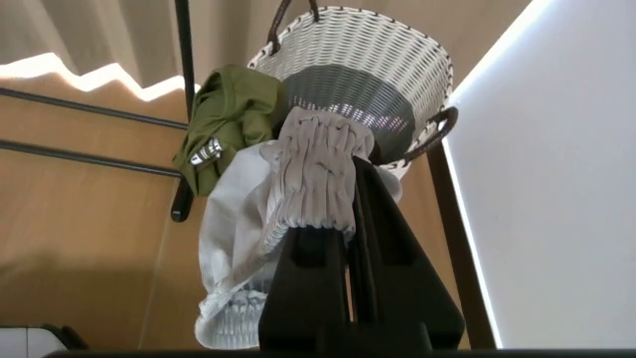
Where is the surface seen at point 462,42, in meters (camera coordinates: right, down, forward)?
(0.409, -0.391, 0.911)

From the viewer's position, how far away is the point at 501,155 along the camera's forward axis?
2.753ft

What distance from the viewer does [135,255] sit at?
73.5 centimetres

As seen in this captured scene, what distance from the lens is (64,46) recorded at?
0.822 metres

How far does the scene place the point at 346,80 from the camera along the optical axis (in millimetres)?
797

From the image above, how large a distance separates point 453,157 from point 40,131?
1.151 m

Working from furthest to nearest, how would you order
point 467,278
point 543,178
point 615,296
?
point 467,278 → point 543,178 → point 615,296

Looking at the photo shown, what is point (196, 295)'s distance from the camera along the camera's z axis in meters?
0.724

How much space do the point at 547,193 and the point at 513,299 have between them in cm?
27.0

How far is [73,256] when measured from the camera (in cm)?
70.5

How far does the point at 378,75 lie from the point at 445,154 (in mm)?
400

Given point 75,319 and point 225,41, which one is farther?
point 225,41

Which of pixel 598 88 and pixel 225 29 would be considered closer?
pixel 598 88

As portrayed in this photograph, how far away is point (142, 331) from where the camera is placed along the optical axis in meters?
0.667

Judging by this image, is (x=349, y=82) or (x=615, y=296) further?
(x=349, y=82)

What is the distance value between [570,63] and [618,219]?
1.093 feet

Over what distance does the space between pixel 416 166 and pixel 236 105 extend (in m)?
0.799

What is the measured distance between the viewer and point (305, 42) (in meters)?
0.657

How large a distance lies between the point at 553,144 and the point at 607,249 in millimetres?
235

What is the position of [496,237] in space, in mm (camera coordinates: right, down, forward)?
(462, 146, 835)

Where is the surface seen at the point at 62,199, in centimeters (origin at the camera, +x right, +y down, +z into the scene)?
(-60.6, 4.5, 75.7)

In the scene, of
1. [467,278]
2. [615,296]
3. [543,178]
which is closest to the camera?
[615,296]

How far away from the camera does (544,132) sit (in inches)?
28.55
